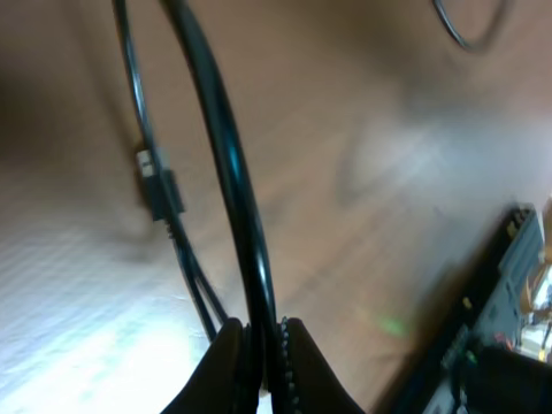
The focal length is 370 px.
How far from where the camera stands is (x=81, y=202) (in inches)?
6.28

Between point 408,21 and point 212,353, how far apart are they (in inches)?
11.92

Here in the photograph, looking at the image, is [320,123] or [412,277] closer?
[320,123]

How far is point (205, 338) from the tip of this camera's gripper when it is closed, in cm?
11.8

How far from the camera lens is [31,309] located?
15.0cm

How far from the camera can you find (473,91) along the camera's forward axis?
1.180 feet

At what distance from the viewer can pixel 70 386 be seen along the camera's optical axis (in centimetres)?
16.1

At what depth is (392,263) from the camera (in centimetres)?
29.9

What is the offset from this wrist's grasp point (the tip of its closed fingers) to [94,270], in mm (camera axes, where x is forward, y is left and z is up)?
(69, 77, 5)

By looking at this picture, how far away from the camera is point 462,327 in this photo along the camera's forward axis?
1.092ft

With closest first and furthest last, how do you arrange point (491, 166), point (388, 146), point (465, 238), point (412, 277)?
point (388, 146) → point (412, 277) → point (465, 238) → point (491, 166)

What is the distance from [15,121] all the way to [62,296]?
7.4cm

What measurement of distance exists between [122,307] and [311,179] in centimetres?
13.3

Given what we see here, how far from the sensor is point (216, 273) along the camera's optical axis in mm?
203

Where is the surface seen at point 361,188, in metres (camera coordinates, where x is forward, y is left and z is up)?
(0.271, -0.061, 0.014)

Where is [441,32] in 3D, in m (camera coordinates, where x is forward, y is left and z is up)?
(0.321, -0.141, 0.149)

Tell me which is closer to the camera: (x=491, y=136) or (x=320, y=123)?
(x=320, y=123)

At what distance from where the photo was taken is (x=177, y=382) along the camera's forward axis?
0.632 ft

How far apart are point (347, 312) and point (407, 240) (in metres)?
0.084

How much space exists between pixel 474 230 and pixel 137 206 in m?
0.333

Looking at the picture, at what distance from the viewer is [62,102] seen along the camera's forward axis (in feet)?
0.501

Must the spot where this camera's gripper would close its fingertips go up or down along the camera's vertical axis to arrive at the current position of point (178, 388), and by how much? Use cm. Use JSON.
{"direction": "down", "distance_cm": 6.1}

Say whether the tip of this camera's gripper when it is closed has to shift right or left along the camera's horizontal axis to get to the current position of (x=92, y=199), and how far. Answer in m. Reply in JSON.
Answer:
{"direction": "left", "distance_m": 0.077}

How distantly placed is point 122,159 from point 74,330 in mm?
79

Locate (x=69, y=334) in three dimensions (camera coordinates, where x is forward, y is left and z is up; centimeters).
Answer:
(16.0, 9.0, -5.6)

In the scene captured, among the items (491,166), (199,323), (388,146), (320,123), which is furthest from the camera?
(491,166)

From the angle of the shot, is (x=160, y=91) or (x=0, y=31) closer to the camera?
(x=0, y=31)
